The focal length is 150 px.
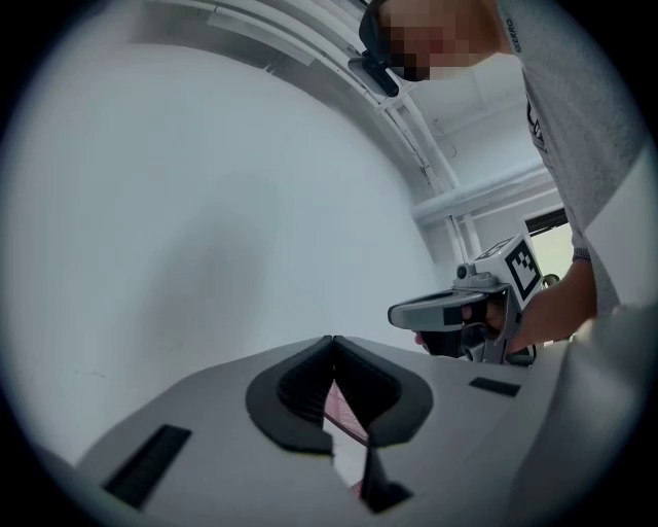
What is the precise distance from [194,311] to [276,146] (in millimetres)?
612

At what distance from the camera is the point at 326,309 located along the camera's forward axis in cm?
48.7

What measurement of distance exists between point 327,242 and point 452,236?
1.40 metres

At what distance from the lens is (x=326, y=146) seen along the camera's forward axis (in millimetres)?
694

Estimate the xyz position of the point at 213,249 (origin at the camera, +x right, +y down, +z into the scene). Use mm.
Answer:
(-275, -25, 315)

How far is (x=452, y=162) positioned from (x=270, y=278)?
2080 mm

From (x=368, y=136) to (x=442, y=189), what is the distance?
3.087 feet

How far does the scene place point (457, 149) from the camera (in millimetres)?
1224

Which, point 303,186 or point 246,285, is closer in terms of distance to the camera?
point 246,285

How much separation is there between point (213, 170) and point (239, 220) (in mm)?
179

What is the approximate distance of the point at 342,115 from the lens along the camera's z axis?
0.93 metres

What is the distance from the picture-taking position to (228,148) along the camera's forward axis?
1.260 ft

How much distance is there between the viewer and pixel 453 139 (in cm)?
123.5

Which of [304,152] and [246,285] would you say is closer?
[246,285]

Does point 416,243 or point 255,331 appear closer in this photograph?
point 255,331

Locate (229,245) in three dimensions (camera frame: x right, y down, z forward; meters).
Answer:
(-0.248, -0.037, 0.344)

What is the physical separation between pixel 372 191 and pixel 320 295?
690 mm

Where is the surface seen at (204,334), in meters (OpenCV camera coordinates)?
(-0.269, 0.157, 0.259)

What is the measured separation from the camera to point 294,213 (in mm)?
493

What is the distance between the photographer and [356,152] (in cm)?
85.9

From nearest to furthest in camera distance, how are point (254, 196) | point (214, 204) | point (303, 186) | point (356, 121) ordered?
point (214, 204)
point (254, 196)
point (303, 186)
point (356, 121)

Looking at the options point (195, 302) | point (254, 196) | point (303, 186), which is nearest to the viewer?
point (195, 302)

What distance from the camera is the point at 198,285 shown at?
0.28 metres
